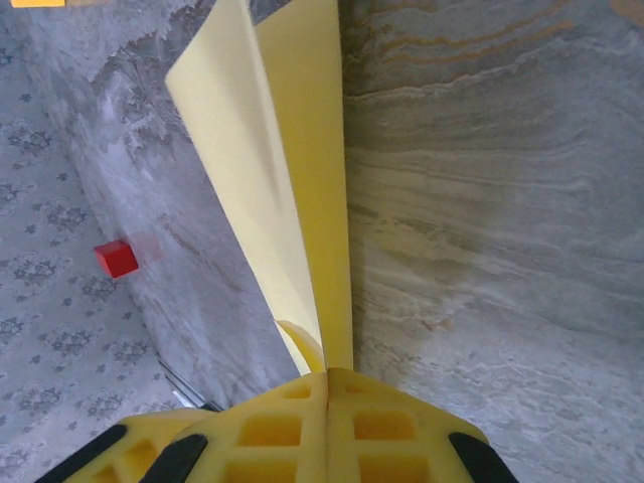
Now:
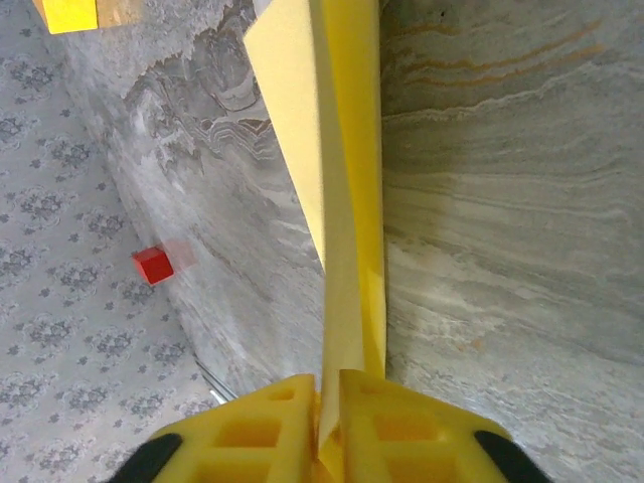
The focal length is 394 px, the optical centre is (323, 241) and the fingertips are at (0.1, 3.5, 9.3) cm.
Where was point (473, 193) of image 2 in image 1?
[446, 170]
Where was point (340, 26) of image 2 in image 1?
out of view
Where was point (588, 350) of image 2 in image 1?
[551, 322]
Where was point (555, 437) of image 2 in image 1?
[518, 411]
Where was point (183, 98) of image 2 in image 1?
[156, 80]
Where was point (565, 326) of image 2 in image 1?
[530, 299]
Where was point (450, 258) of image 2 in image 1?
[422, 236]
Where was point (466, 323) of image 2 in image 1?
[437, 302]
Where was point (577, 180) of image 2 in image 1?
[545, 153]
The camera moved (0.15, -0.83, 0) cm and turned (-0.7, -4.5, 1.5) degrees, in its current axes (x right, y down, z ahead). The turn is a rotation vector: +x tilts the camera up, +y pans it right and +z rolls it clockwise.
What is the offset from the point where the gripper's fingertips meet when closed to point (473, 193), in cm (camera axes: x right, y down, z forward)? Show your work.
Match in image 1: (446, 170)
Lens distortion: small
Without the rotation = (446, 170) rotated by (0.7, 4.5, -1.5) degrees = (479, 159)
Disparity in y = 159 - 193 = -34 px
Pixels from centre = 159 - 241 = -82 px
Depth = (focal length * move down - pixels from centre * move ahead) / disparity = (394 * (-0.83) - (-82) * 0) / (-34) = (-327.02 - 0) / (-34) = -327.02 / (-34) = 9.6 cm
Right of the camera = (x - centre x) * depth / focal length = (473 - 323) * 9.6 / 394 = 3.7 cm
Down from the camera = (y - centre y) * depth / focal length = (193 - 241) * 9.6 / 394 = -1.2 cm
Offset = (right, down, depth) - fingertips = (3.7, -1.2, 9.6) - (0.1, 3.5, 9.3) = (3.6, -4.7, 0.3) cm
Would the fingertips close on that exact spot? no
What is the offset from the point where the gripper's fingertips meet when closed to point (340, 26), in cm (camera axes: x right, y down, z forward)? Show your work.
Match in image 1: out of view, so can't triangulate
Depth by eye: about 9.0 cm
Right of the camera = (x - centre x) * depth / focal length = (340 - 323) * 9.0 / 394 = 0.4 cm
Down from the camera = (y - centre y) * depth / focal length = (26 - 241) * 9.0 / 394 = -4.9 cm
Offset = (right, down, depth) - fingertips = (0.4, -4.9, 9.0) - (0.1, 3.5, 9.3) = (0.3, -8.4, -0.3) cm
Would the fingertips close on that exact spot? no
